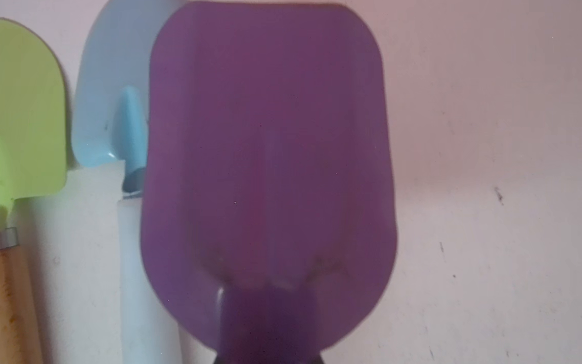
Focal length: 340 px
The distance between the lens and the spot at column 89, row 297 is 16 centimeters.
The real-world distance between the spot at column 447, row 293 and the spot at column 109, row 279 is approximately 16 centimeters.
The spot at column 60, row 48 and the spot at column 89, row 297 sit about 12 centimeters from each other.
The photo places the spot at column 447, row 293 at a depth of 16 centimeters.
The depth of the spot at column 463, row 169 is 16 centimeters.
The photo places the spot at column 554, row 39 at a depth of 16 centimeters.
